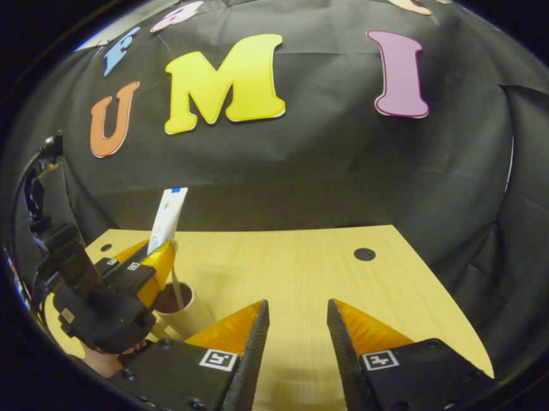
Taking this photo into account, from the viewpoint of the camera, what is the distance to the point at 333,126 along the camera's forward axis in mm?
426

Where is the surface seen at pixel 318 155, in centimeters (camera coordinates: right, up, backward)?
(9.7, 13.3, -46.0)

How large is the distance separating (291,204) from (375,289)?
302 millimetres

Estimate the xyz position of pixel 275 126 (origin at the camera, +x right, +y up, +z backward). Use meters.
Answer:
(-0.001, 0.206, -0.447)

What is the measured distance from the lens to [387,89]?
1.185ft

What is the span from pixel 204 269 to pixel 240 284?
105 millimetres

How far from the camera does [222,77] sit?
16.36 inches

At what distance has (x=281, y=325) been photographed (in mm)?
268

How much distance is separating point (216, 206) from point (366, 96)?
487 millimetres

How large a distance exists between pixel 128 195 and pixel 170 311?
54.4cm

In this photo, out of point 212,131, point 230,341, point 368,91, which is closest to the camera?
point 230,341

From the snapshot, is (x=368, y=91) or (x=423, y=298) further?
(x=368, y=91)

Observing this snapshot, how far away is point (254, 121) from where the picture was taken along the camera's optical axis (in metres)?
0.451

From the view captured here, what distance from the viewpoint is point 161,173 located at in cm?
54.3

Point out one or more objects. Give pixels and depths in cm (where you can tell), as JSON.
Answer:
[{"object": "toothpaste tube", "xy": [167, 220]}, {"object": "white slim toothbrush", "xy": [177, 285], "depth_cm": 24.9}]

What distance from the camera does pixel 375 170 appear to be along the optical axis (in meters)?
0.453

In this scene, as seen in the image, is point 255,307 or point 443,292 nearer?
point 255,307

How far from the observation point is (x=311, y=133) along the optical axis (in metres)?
0.440
